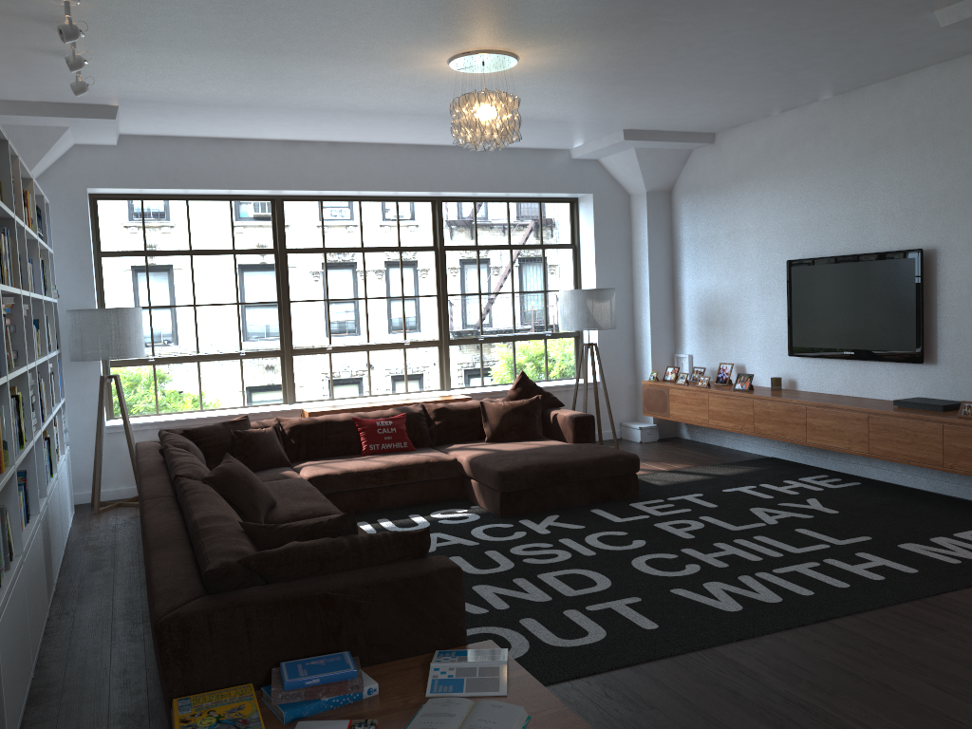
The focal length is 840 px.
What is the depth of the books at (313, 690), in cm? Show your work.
Edge pixels: (271, 686), (362, 674)
Real size ≈ 29.1 cm
Size in the image = √((362 − 271)² + (686 − 674)²) = 92 px
Distance = focal length × real size ÷ size in the image = 840 × 29.1 ÷ 92 = 265.7 cm
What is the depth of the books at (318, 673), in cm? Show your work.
Edge pixels: (282, 677), (354, 665)
Real size ≈ 23.2 cm
Size in the image = √((354 − 282)² + (677 − 665)²) = 73 px
Distance = focal length × real size ÷ size in the image = 840 × 23.2 ÷ 73 = 267.0 cm
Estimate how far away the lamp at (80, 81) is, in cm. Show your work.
Edge pixels: (89, 77), (75, 96)
Real size ≈ 13.3 cm
Size in the image = √((89 − 75)² + (96 − 77)²) = 24 px
Distance = focal length × real size ÷ size in the image = 840 × 13.3 ÷ 24 = 465.5 cm
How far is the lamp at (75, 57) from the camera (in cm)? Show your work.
Edge pixels: (68, 27), (78, 72)
Real size ≈ 24.3 cm
Size in the image = √((78 − 68)² + (72 − 27)²) = 46 px
Distance = focal length × real size ÷ size in the image = 840 × 24.3 ÷ 46 = 443.7 cm
